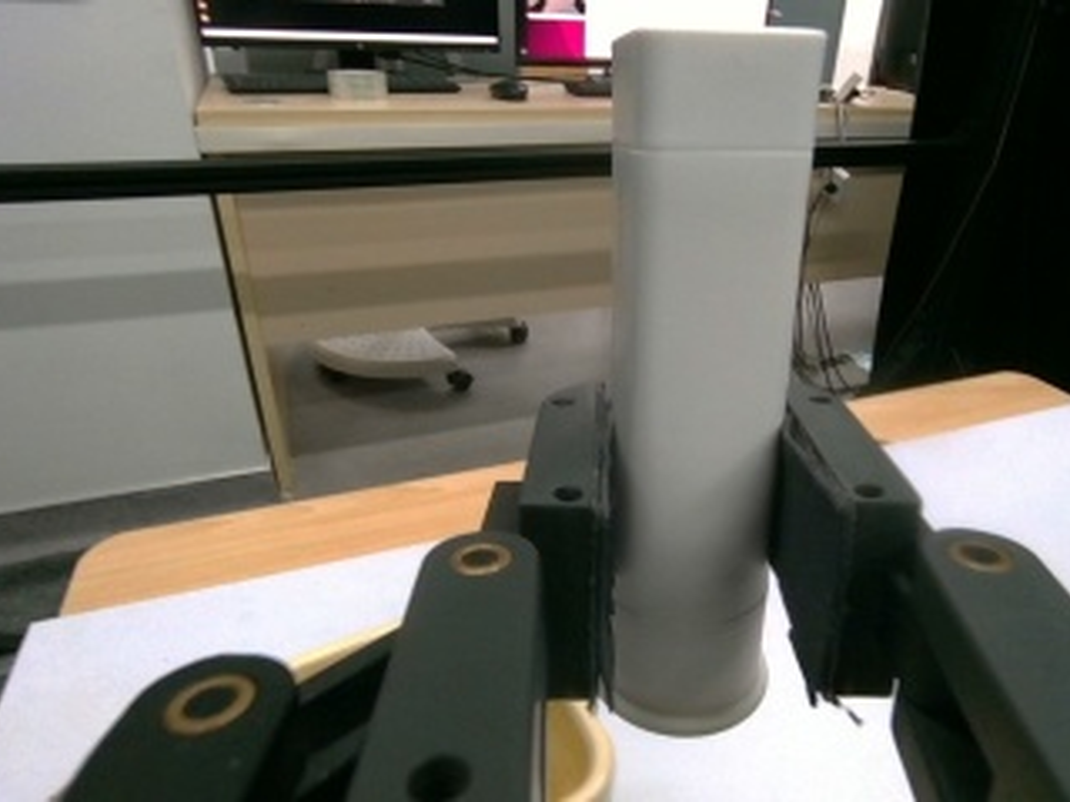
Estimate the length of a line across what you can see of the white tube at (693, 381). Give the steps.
Actual size ≈ 2.1 cm
Opposite edges: (610, 381), (787, 383)
Size in the image = √((787 - 610)² + (383 - 381)²) = 177 px
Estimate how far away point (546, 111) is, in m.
1.33
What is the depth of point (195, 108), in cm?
112.4
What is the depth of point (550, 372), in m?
1.98
